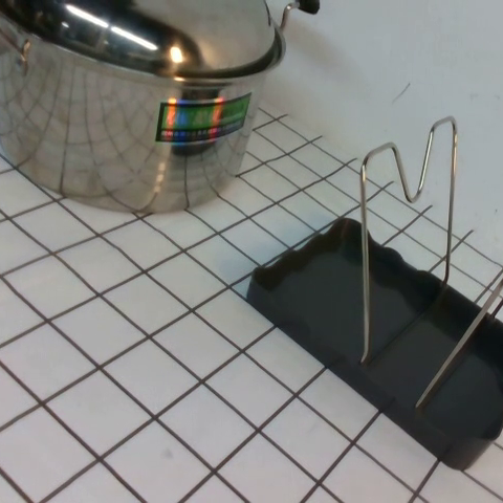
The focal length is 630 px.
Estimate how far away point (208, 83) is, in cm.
43.0
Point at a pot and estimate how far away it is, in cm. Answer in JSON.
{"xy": [125, 100], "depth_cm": 42.0}
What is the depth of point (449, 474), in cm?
42.0
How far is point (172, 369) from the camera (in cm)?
41.1
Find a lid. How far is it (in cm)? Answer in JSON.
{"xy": [160, 37], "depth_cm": 41.0}
